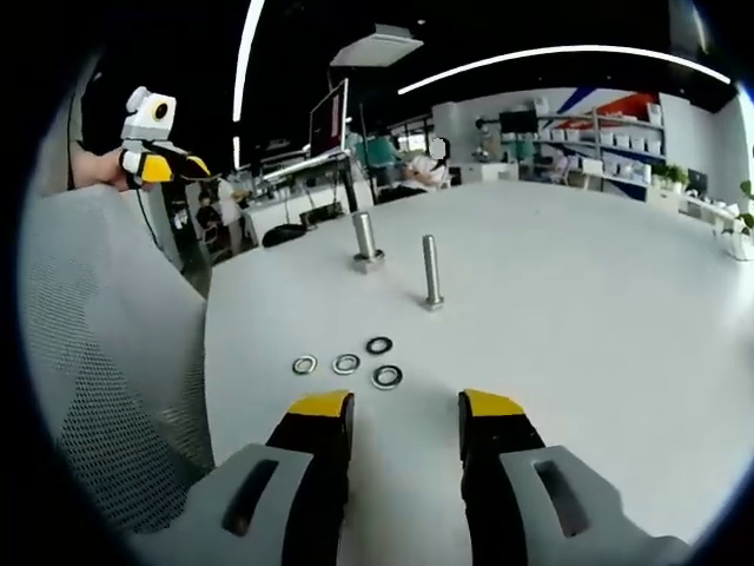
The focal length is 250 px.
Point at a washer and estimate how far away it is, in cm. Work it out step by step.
Position in the image: (383, 370)
Edge pixels: (372, 377), (402, 377)
Apparent size = 402 - 372 = 30 px
Physical size: about 1.7 cm
Distance = focal length * physical size / apparent size = 250 * 1.7 / 30 = 14.2 cm
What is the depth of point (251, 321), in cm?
21.8
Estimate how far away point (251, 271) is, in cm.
36.0
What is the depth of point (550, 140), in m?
3.891
